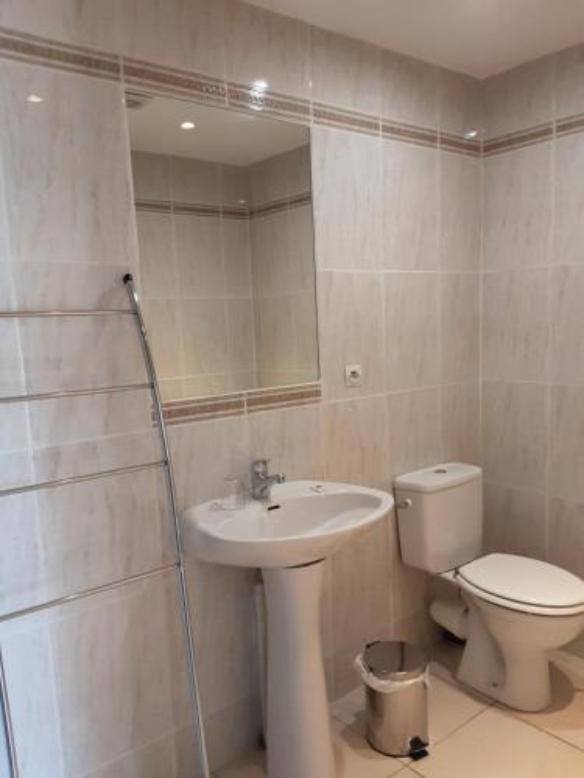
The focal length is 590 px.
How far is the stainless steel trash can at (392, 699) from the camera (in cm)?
193.8
